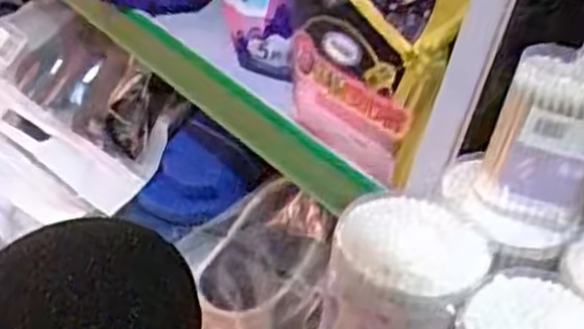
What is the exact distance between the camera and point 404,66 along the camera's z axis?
48.0cm

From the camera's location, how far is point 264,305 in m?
0.714

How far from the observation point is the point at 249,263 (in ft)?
2.437

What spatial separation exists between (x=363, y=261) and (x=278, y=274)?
363mm

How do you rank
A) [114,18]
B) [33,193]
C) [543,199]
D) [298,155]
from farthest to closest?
[33,193] > [114,18] > [298,155] > [543,199]

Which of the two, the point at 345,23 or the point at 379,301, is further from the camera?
the point at 345,23

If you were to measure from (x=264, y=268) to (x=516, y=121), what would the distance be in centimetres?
36.7

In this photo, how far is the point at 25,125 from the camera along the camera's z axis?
0.837m

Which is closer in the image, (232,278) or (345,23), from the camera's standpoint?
(345,23)

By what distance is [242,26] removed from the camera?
2.061ft

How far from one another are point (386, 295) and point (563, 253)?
3.85 inches

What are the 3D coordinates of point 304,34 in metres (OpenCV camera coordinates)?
(0.006, -0.086, 0.553)

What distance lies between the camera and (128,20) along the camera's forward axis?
67.6 centimetres

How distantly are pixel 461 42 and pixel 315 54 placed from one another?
0.091 m

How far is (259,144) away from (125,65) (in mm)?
260

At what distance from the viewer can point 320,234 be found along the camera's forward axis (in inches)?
28.91

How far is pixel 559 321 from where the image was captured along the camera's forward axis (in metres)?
0.375

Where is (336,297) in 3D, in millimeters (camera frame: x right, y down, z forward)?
(21, 66, 397)

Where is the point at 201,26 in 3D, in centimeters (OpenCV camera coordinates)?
(-7.7, -11.5, 67.8)

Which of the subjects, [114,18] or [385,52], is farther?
[114,18]

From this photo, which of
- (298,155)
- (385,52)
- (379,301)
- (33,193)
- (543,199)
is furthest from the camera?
(33,193)

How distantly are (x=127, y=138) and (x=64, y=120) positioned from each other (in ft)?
0.273

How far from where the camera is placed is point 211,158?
0.799 m
